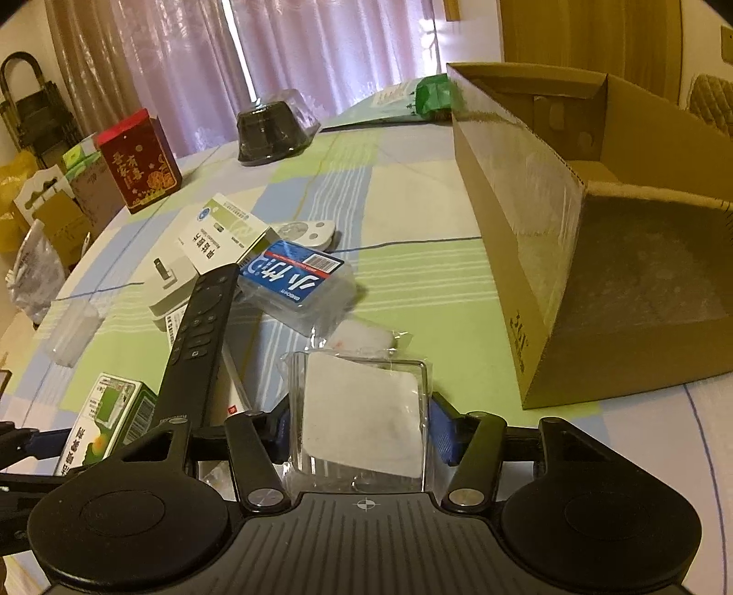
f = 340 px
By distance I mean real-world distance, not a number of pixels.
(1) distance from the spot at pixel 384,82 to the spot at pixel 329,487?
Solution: approx. 149.1 centimetres
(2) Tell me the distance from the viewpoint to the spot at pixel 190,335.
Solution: approx. 19.4 centimetres
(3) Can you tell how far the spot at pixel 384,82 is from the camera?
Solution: approx. 118.1 centimetres
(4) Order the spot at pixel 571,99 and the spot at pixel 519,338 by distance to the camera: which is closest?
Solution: the spot at pixel 519,338
